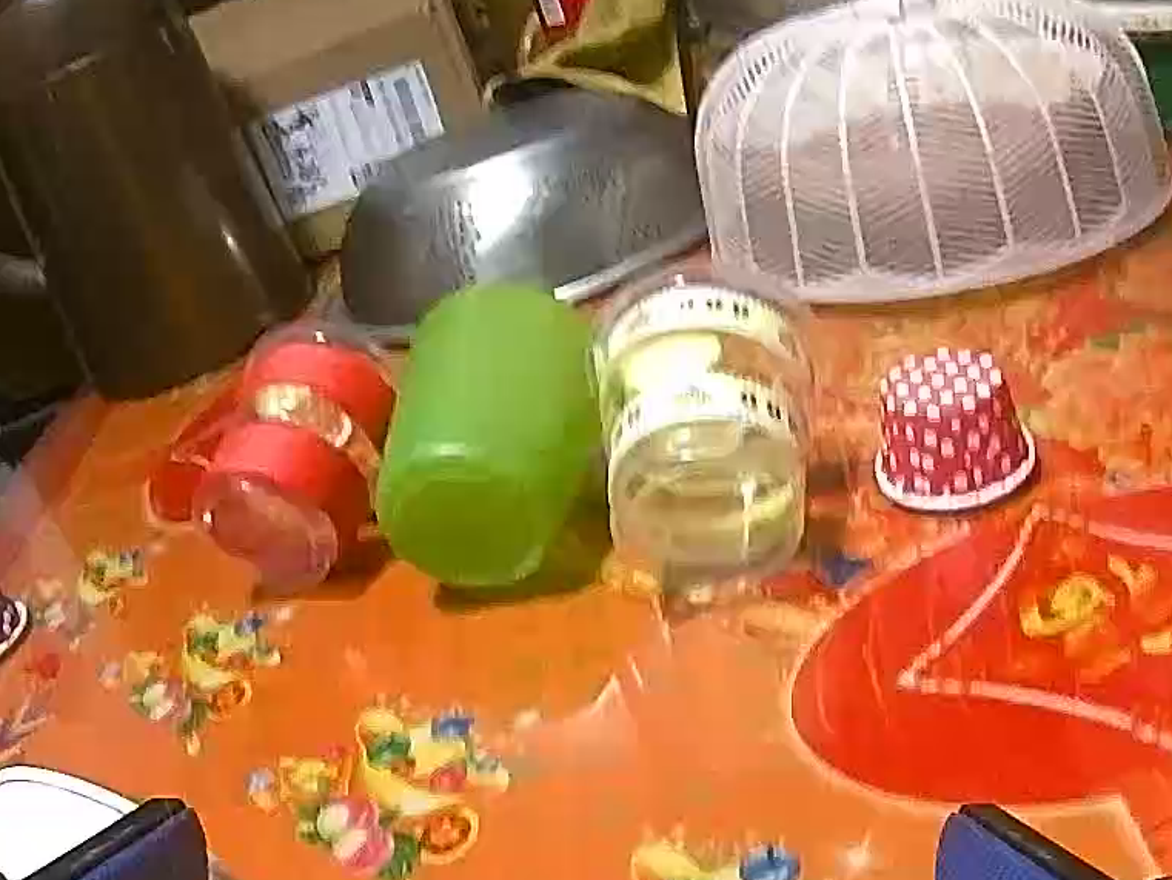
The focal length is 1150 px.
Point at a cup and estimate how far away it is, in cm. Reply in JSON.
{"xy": [490, 452], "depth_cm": 33.0}
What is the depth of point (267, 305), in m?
0.667
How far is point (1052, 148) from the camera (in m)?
0.401
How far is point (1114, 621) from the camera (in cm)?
26.4
